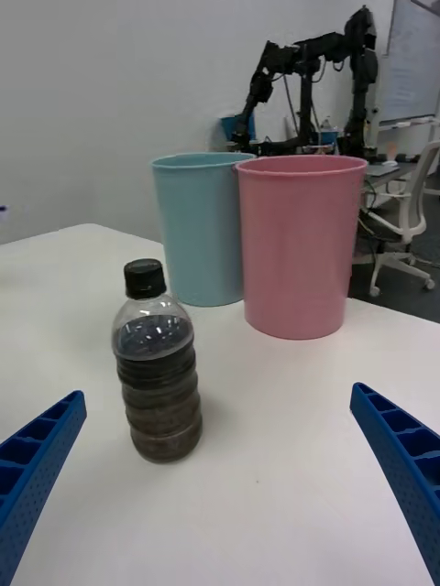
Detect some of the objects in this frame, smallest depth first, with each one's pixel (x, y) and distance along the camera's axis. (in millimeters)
- plastic bottle: [152, 335], 274 mm
- pink trash bin: [299, 213], 411 mm
- light blue trash bin: [197, 193], 501 mm
- white office chair: [401, 219], 2150 mm
- whiteboard: [411, 76], 3294 mm

